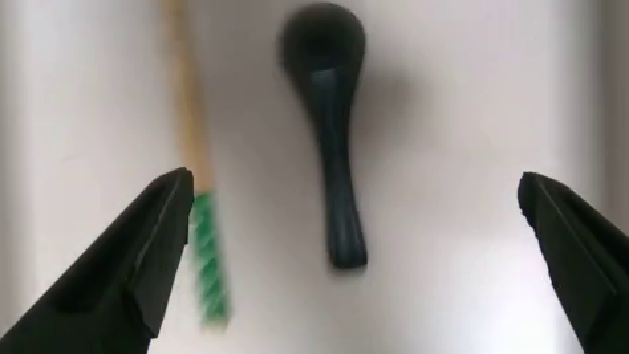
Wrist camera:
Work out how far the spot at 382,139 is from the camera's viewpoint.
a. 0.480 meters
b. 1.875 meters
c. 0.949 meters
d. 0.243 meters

d.

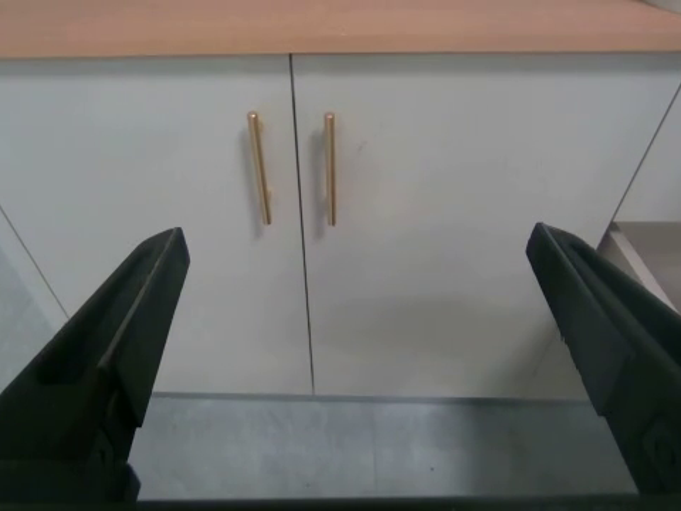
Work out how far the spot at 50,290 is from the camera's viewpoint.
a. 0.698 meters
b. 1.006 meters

a.

